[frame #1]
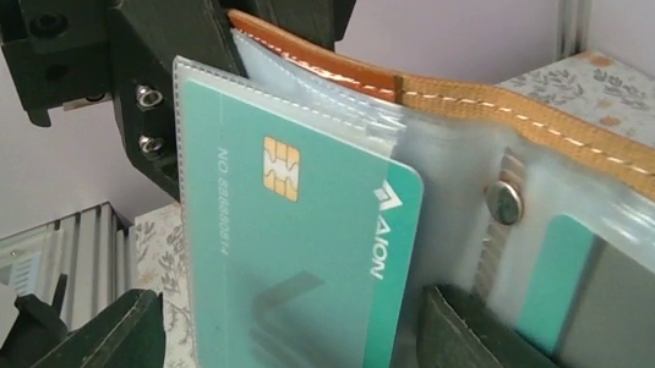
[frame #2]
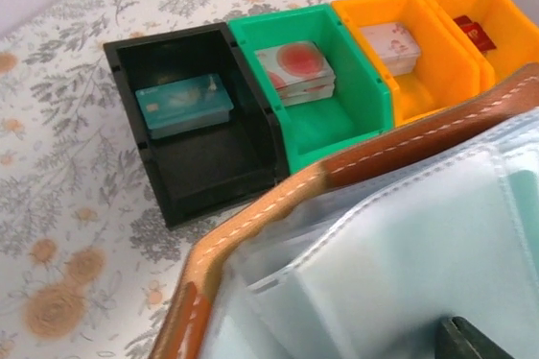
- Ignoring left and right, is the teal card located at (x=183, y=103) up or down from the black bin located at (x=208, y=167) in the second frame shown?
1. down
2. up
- 2
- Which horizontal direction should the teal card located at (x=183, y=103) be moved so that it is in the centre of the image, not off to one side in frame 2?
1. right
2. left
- 1
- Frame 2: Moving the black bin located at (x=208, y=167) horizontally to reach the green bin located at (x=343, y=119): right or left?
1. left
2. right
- 2
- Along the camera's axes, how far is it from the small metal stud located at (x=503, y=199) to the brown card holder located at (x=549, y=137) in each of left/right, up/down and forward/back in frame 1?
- right: 4 mm, up: 9 mm, back: 5 mm
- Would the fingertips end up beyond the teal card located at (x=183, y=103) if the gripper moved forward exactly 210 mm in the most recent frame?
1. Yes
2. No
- 2
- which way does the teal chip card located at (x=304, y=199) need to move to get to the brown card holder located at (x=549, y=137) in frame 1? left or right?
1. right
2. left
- 1
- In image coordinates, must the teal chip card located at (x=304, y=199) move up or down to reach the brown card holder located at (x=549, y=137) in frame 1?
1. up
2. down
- 1
